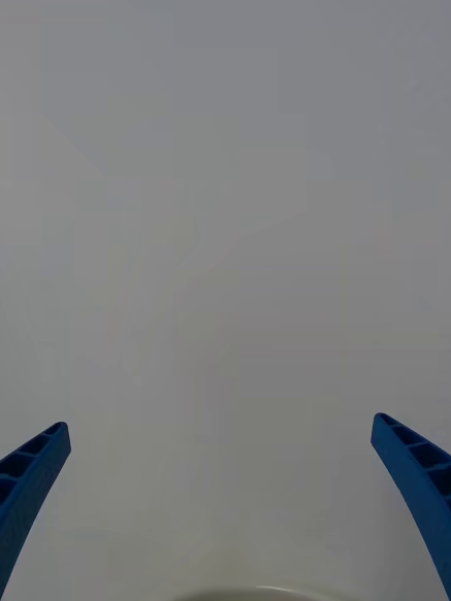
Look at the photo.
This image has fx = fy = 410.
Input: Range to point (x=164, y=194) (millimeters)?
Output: 244 mm.
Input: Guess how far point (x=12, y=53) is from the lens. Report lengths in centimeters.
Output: 30.3 cm.
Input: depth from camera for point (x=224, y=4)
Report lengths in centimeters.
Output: 21.6 cm.
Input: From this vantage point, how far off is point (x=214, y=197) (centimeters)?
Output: 22.8 cm.
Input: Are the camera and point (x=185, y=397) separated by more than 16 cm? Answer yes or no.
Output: Yes.
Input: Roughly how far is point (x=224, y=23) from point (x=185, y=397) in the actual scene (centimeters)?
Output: 21.0 cm.
